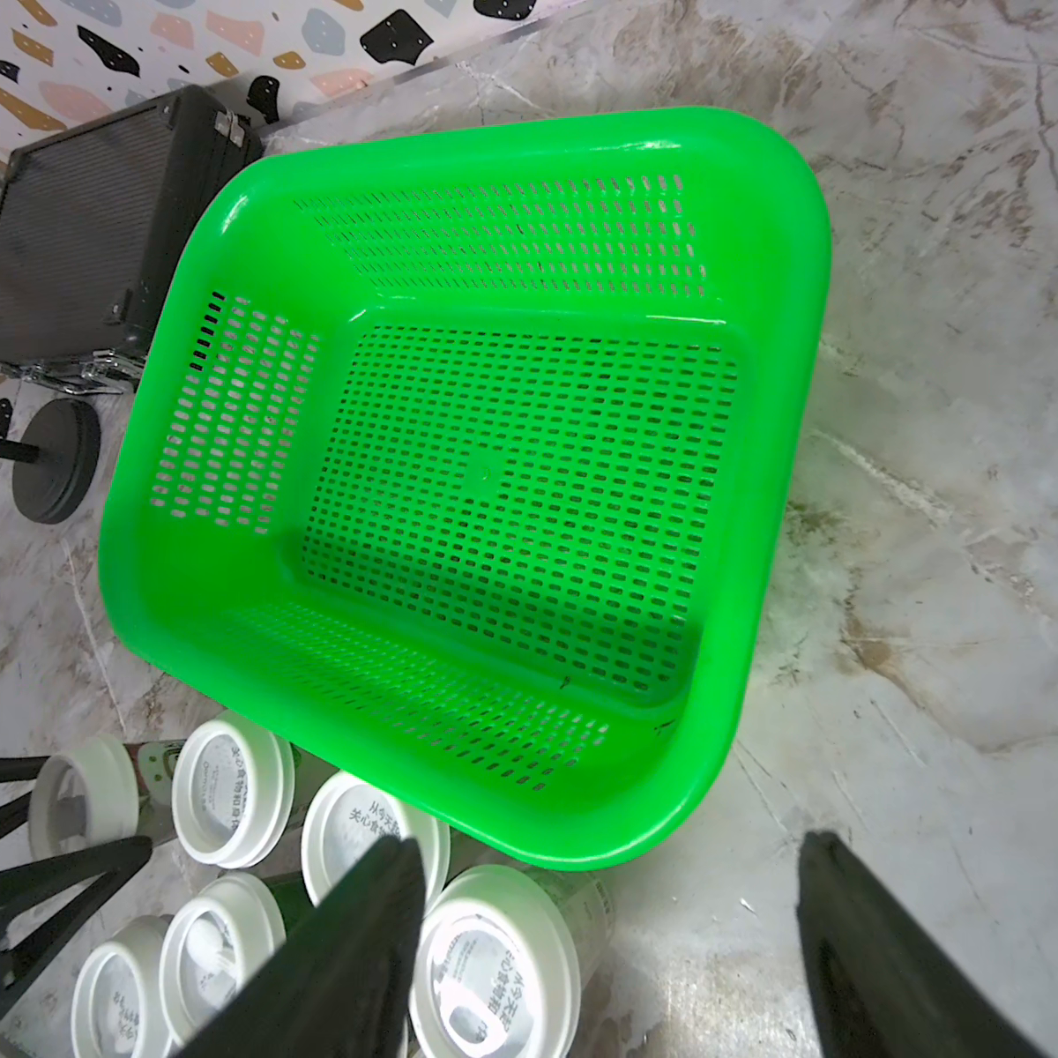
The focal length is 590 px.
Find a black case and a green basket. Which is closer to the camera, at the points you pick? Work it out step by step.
Black case: pixel (113, 189), depth ≈ 49.0 cm
Green basket: pixel (448, 490), depth ≈ 36.1 cm
Compare the depths: 36.1 < 49.0
Answer: green basket
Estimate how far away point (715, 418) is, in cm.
30.3
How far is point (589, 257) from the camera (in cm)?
30.1
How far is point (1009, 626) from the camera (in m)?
0.241
